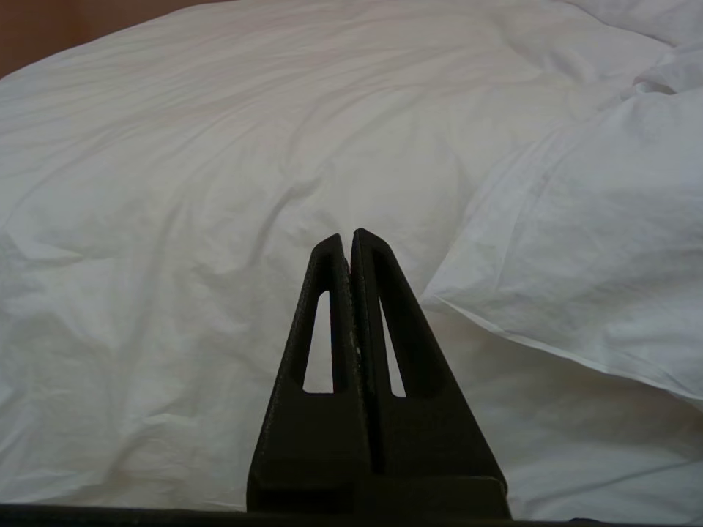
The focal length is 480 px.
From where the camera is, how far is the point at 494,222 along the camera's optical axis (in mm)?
442

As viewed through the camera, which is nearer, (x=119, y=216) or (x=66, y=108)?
(x=119, y=216)

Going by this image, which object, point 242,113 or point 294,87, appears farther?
point 294,87

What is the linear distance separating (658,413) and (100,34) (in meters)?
2.79

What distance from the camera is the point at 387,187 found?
456 millimetres

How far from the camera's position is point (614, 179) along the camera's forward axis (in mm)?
442

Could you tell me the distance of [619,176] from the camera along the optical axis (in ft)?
1.45

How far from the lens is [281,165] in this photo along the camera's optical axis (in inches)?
18.39

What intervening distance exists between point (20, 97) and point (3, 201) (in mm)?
330

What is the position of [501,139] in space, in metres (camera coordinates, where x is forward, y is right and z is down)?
(0.473, 0.142, -0.119)

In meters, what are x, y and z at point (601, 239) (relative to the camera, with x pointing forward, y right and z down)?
(0.435, 0.215, -0.020)

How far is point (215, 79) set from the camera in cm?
71.0

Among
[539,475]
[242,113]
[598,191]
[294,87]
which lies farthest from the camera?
[294,87]

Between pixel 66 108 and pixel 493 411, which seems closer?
pixel 493 411

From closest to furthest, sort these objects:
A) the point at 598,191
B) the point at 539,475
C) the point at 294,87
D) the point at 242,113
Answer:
the point at 598,191, the point at 539,475, the point at 242,113, the point at 294,87

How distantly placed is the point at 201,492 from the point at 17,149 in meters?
0.45

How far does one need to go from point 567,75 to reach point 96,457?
0.71 metres

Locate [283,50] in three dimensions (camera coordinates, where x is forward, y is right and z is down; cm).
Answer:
(84.1, -12.1, -37.7)

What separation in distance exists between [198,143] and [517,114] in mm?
327

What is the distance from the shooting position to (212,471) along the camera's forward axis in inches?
18.57

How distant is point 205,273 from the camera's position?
44.0cm

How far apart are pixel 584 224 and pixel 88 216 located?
463mm

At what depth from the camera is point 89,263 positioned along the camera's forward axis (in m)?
0.44
